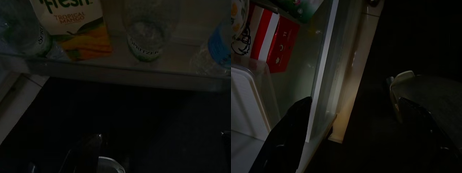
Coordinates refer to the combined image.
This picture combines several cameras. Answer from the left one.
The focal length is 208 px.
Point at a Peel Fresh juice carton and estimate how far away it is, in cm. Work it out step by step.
Pixel: (73, 16)
Edge pixels: (42, 25), (101, 11)
Size in the image = √((101 − 42)² + (25 − 11)²) = 61 px
Physical size ≈ 6.2 cm
Distance from the camera = focal length × physical size / size in the image = 208 × 6.2 / 61 = 21.1 cm
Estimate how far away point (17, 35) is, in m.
0.227
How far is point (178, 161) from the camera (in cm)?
60.3
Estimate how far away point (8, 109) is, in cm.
60.4
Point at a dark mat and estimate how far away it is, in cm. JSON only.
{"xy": [184, 118], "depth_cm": 62.3}
